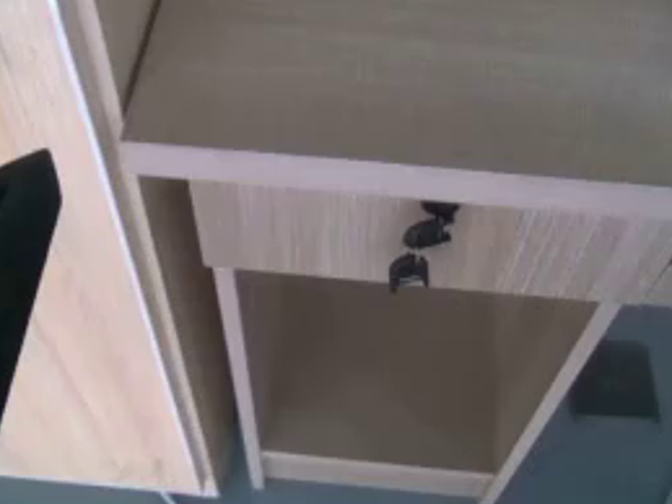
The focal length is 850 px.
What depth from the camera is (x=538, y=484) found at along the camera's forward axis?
1.088 m

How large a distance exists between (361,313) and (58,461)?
1.262 feet

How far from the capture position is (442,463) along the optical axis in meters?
0.963

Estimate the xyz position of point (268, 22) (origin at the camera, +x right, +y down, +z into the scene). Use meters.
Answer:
(-0.041, -0.135, 0.500)

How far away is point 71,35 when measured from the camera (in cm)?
39.7

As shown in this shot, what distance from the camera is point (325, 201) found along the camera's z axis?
49.2cm

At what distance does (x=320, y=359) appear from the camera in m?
1.012

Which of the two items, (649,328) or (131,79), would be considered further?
(649,328)

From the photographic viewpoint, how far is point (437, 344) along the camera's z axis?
1031 millimetres

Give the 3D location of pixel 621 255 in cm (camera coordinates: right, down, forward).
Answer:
(17.2, 0.3, 52.6)

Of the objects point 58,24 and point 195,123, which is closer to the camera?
point 58,24

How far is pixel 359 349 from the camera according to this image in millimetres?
1022

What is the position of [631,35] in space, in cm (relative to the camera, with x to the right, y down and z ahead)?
(17.4, -12.8, 50.8)

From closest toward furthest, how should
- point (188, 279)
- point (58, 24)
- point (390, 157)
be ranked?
point (58, 24)
point (390, 157)
point (188, 279)

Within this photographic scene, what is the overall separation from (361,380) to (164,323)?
0.398 m

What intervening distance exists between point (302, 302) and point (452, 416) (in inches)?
8.78

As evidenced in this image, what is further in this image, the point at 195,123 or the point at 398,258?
the point at 398,258

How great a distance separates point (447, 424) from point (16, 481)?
1.748ft

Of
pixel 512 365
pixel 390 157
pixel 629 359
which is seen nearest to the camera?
pixel 390 157

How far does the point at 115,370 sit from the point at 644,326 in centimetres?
79.3

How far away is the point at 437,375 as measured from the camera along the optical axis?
1011 millimetres

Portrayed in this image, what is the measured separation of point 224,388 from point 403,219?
1.605 ft

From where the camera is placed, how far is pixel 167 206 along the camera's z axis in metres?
0.568
